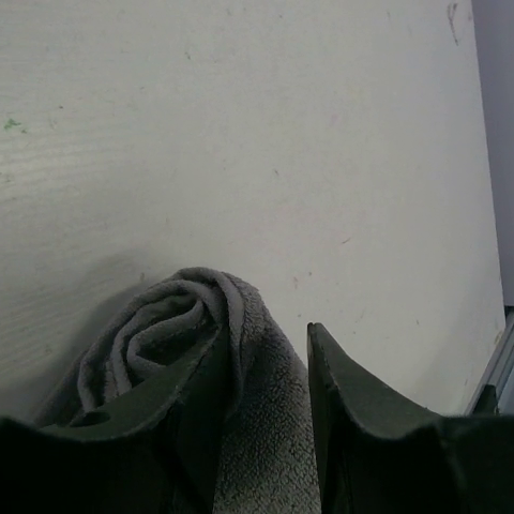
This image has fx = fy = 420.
Straight-line range from the fingertips to the grey towel at pixel (x=268, y=468): 0.046 metres.
